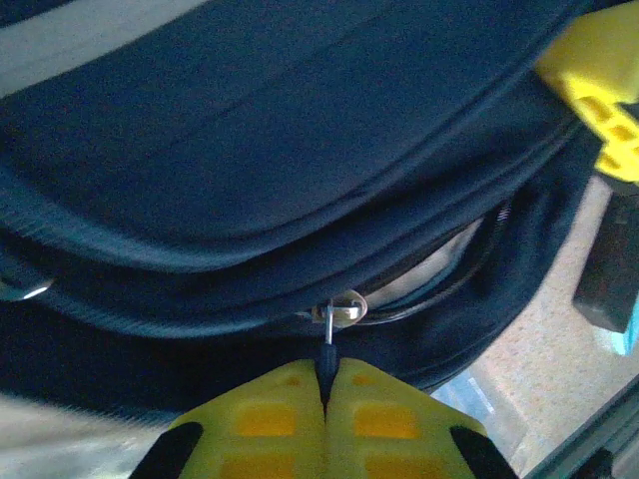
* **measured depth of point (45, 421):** 14 centimeters
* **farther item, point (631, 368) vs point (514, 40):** Point (631, 368)
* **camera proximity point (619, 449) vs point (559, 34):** Point (559, 34)
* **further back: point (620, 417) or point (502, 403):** Point (620, 417)
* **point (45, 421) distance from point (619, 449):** 62 centimeters
